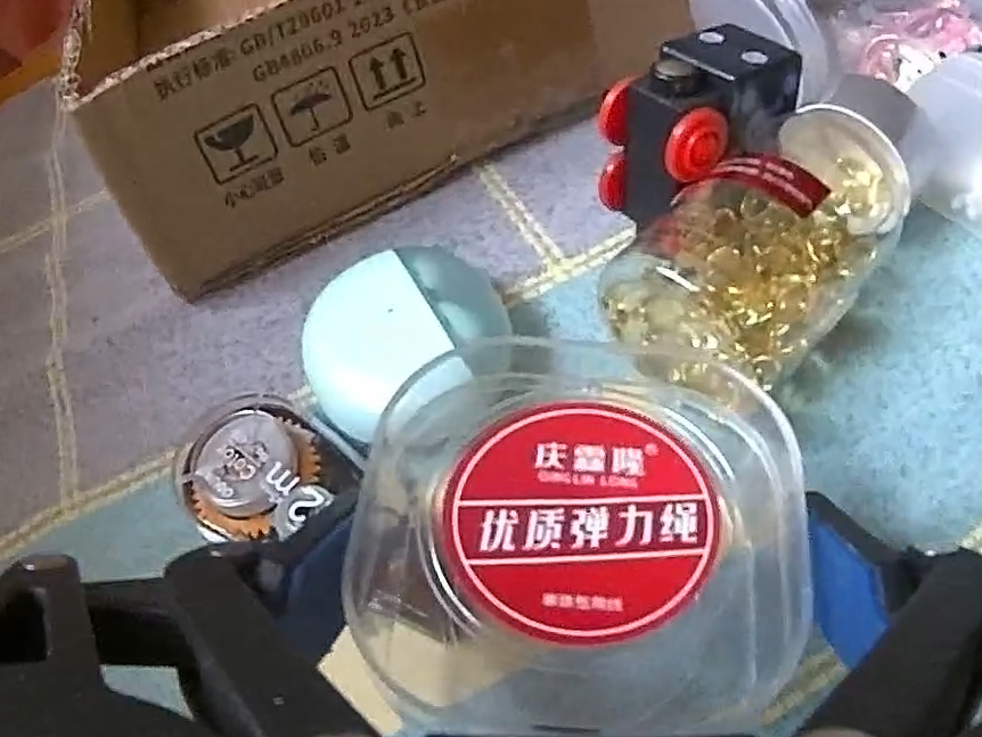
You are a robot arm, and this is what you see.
> From the camera's view, does the cardboard box located at (x=297, y=40) sit to the right or to the left of the red label located at (x=582, y=517)?
left
> Looking at this image, is the red label located at (x=582, y=517) too wide for a gripper whose fingers open to 8.8 cm?
no
> With the cardboard box located at (x=297, y=40) as the destination, does the red label located at (x=582, y=517) travel closer to the camera or farther from the camera?
farther
> To get the cardboard box located at (x=297, y=40) to the red label located at (x=582, y=517), which way does it have to go in the frame: down or up?
down
